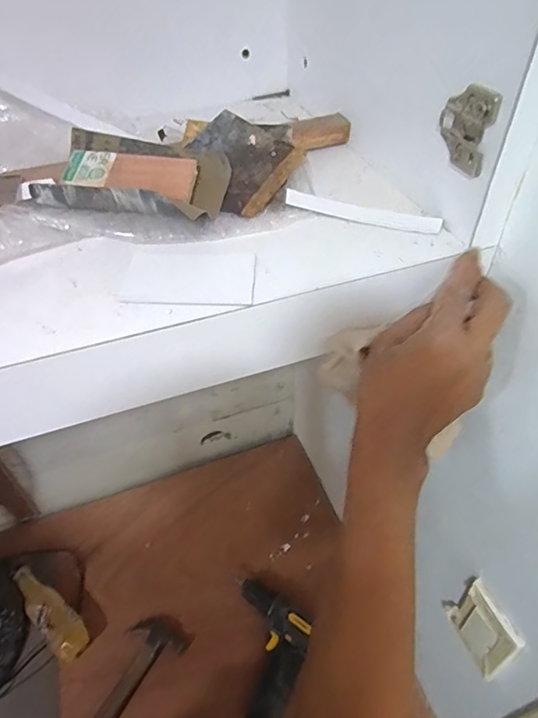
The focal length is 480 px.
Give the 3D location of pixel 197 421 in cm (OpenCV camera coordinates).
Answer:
(-15.6, 13.5, 104.6)

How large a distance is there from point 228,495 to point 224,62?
80.5cm

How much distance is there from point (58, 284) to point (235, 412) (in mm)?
747

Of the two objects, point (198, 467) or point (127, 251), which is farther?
point (198, 467)

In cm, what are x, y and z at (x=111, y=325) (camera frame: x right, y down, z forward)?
(-10.2, -2.2, 31.2)

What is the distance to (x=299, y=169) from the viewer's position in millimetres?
444

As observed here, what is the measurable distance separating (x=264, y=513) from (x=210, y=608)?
0.207 metres

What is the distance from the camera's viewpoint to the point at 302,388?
1027 millimetres

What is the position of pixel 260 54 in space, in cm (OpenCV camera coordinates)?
(-1.1, -35.7, 56.2)

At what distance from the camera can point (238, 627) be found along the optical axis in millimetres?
851

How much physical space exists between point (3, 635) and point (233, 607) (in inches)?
16.26

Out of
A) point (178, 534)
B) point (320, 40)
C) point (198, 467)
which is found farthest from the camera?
point (198, 467)

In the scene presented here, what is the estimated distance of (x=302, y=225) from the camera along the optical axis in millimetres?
394

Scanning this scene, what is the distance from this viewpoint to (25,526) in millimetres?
1037

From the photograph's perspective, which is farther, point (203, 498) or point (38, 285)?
point (203, 498)

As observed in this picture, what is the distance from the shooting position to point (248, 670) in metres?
0.804

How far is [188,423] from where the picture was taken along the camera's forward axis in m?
1.042

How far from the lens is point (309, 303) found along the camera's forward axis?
0.340m

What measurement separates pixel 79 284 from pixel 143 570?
779 mm

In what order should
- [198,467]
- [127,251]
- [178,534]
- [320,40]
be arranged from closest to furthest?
1. [127,251]
2. [320,40]
3. [178,534]
4. [198,467]

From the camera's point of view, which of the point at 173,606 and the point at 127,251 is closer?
the point at 127,251

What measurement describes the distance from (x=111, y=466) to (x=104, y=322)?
0.795m

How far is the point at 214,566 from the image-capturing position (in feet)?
3.092
